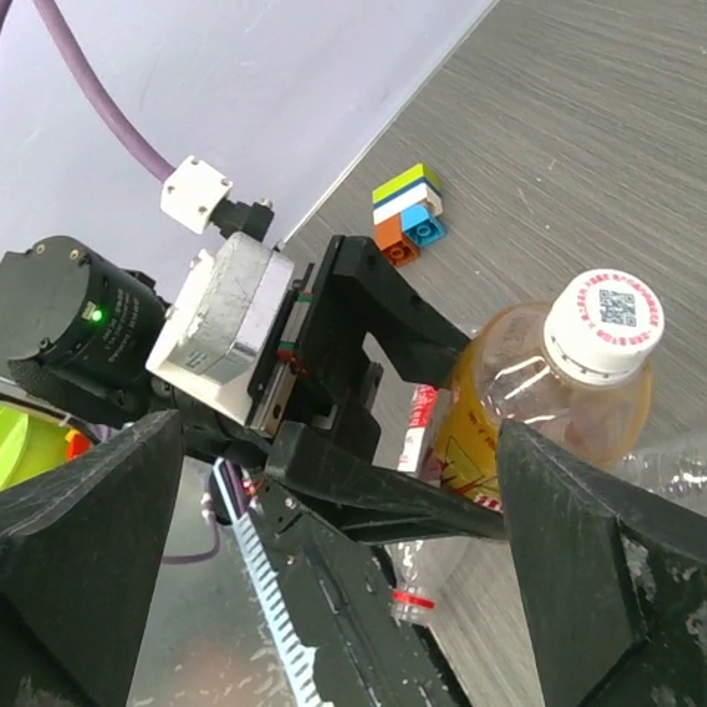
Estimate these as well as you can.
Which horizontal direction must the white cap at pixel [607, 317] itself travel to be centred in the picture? left
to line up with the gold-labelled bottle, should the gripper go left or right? right
